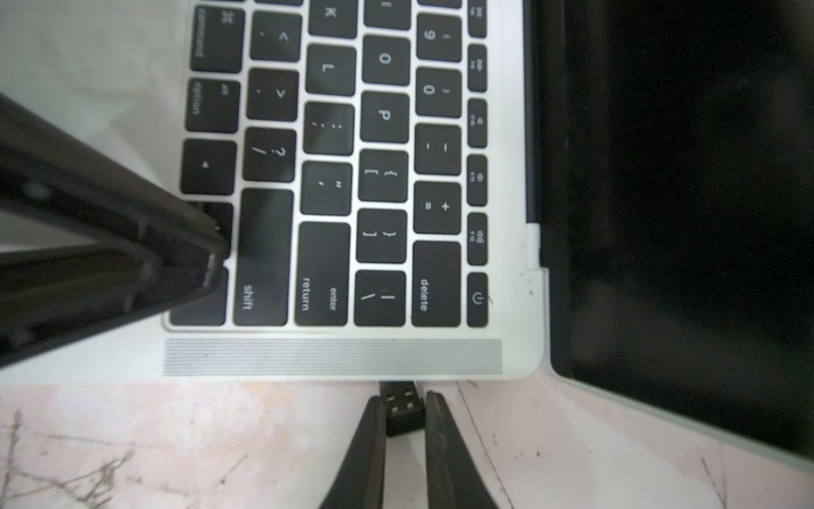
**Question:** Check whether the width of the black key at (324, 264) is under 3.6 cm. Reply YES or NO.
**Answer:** YES

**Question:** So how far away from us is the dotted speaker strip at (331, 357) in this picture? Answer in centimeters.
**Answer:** Depth: 8.9 cm.

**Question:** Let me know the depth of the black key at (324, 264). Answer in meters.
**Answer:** Depth: 0.090 m.

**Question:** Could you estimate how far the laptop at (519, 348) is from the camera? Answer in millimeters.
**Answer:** I'd say 95 mm.

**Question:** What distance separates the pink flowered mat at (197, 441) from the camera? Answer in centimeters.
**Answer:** It's roughly 9.2 cm from the lens.

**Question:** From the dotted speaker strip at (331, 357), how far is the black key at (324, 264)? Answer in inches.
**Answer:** About 1.1 in, straight-line.

